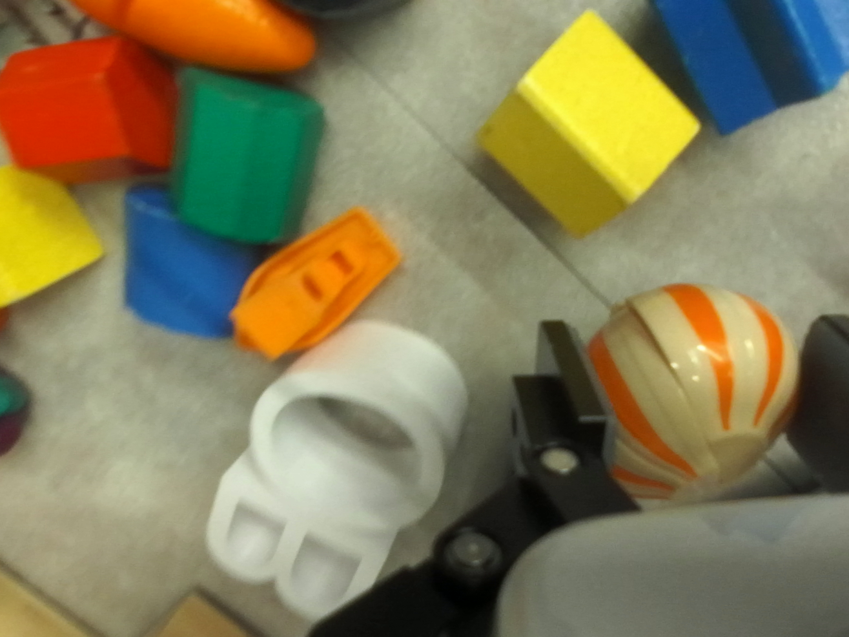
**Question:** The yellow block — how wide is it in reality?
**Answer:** approximately 3.8 centimetres

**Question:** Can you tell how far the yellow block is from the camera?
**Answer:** approximately 15.9 centimetres

